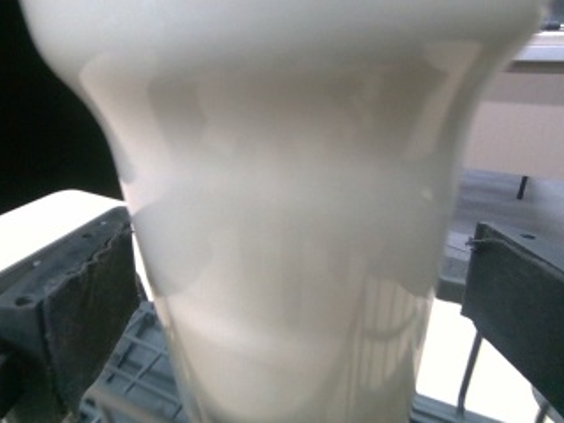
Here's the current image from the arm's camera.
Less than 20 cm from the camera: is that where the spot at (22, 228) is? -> nope
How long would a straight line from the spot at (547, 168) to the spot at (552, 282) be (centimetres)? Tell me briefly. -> The 3D distance between the spot at (547, 168) and the spot at (552, 282) comes to 147.3 cm.
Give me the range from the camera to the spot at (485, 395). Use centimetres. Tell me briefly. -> In camera coordinates, the spot at (485, 395) has a depth of 22.0 cm.
